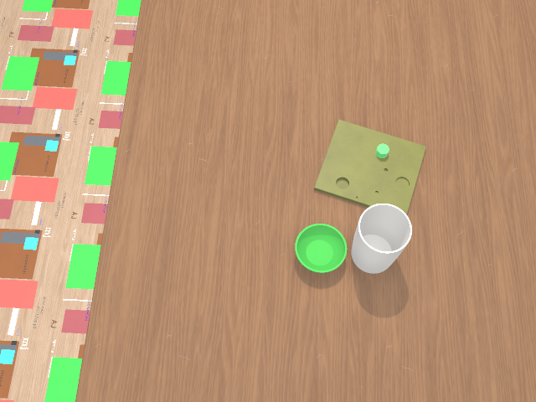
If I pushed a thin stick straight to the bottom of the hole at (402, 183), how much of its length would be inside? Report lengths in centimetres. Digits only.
0.4
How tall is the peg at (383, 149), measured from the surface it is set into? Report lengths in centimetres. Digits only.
1.6
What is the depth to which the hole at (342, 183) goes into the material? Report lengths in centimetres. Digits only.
0.7
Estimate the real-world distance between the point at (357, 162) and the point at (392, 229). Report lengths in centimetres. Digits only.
15.8
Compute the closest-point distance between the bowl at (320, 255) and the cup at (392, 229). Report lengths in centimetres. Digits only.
1.0
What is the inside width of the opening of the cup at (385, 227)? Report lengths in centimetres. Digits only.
7.9
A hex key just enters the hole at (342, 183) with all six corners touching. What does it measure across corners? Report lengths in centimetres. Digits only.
2.4
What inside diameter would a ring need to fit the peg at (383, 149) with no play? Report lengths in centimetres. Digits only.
2.2
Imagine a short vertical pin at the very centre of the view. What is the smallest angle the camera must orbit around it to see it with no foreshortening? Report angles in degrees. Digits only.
66
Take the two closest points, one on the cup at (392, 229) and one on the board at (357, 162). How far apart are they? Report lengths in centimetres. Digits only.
4.4
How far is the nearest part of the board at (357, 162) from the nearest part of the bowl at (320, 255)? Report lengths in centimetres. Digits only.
7.3
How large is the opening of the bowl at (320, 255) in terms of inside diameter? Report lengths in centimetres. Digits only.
8.1
